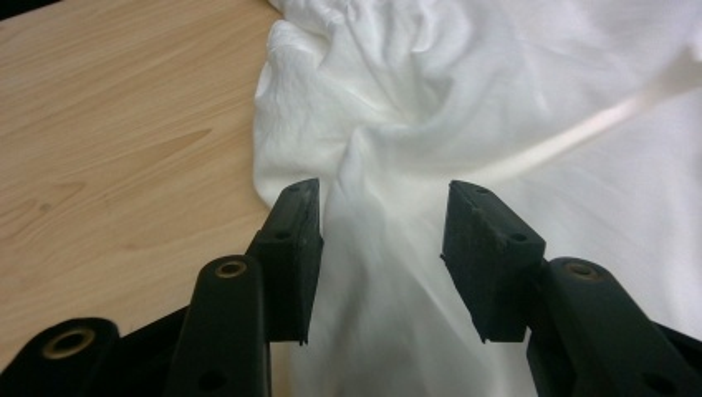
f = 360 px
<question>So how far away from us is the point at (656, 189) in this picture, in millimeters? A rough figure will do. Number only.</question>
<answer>155</answer>
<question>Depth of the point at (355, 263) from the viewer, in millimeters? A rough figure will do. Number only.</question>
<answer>151</answer>
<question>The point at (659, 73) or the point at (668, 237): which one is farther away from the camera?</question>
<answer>point at (659, 73)</answer>
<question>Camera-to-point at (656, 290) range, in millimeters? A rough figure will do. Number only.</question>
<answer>135</answer>
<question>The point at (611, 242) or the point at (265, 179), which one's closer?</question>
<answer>point at (611, 242)</answer>
